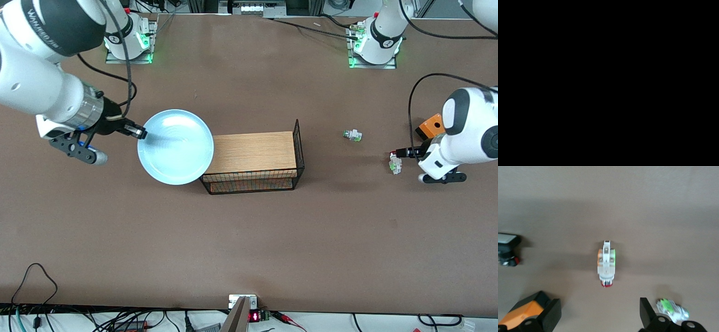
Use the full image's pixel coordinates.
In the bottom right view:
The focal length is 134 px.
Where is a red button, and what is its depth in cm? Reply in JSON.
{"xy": [607, 264], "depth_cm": 22.3}
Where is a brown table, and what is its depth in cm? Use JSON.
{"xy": [653, 218], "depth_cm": 22.6}
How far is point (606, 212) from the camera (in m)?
0.224
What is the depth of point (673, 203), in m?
0.216
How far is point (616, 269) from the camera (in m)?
0.268
